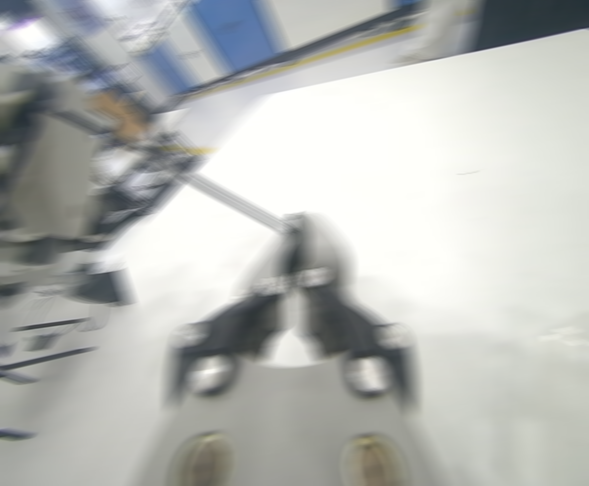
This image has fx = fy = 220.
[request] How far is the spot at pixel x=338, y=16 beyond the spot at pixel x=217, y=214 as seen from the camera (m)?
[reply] Just about 1.5 m.
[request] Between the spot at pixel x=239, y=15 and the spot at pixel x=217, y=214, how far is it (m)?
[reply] Close to 3.2 m.
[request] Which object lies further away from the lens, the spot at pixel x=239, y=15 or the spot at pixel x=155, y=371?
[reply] Looks like the spot at pixel x=239, y=15.
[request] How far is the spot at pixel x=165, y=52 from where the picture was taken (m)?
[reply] 3.3 m from the camera.
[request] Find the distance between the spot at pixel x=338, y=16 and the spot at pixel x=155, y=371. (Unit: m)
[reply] Best guess: 2.8 m.
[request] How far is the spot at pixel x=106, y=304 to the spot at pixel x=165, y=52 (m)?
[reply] That's roughly 3.9 m.
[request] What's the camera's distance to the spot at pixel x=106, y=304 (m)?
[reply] 1.7 m or so.
